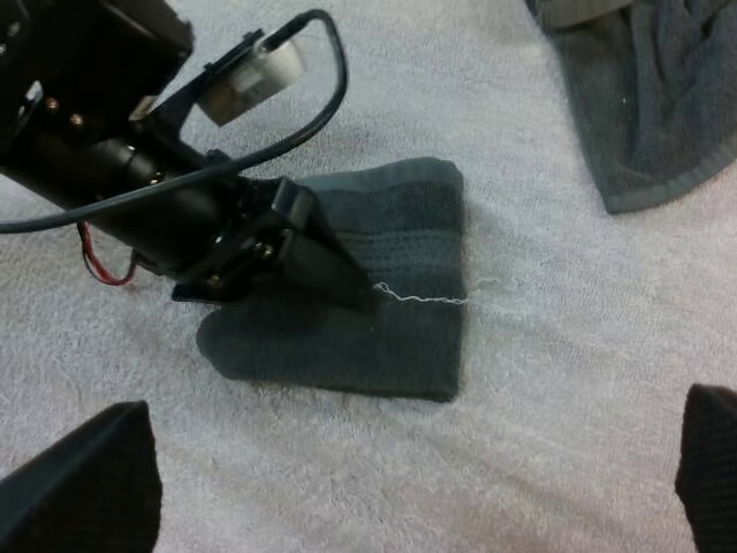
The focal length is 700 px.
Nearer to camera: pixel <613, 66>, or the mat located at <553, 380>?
That would be the mat located at <553, 380>.

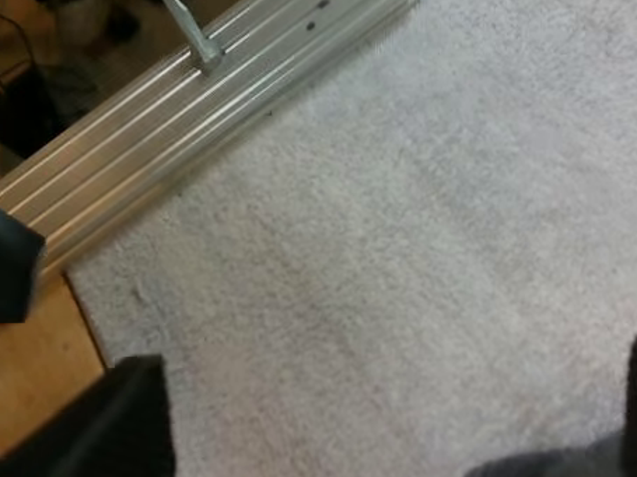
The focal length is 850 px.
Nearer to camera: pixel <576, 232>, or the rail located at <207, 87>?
That would be pixel <576, 232>.

